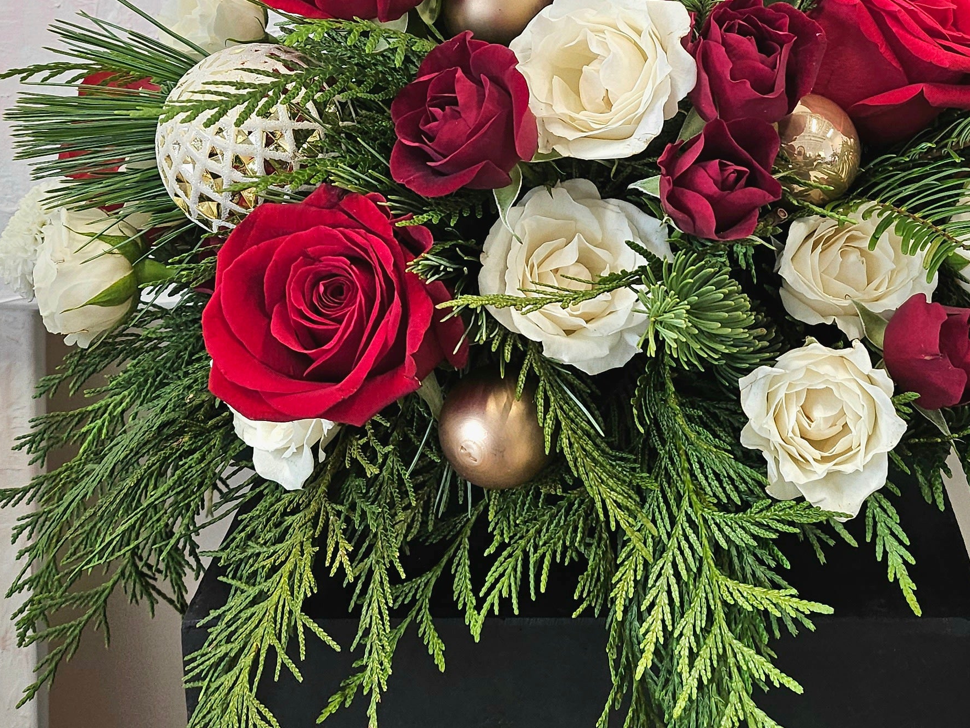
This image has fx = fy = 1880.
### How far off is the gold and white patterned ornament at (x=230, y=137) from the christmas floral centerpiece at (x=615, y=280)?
12.1 centimetres

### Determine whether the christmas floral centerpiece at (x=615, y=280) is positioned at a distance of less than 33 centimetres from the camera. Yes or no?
no

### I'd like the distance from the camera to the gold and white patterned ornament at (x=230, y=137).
53.2 centimetres

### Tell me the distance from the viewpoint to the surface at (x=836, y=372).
49.6 centimetres

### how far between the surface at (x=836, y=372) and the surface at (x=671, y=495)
5.9 centimetres

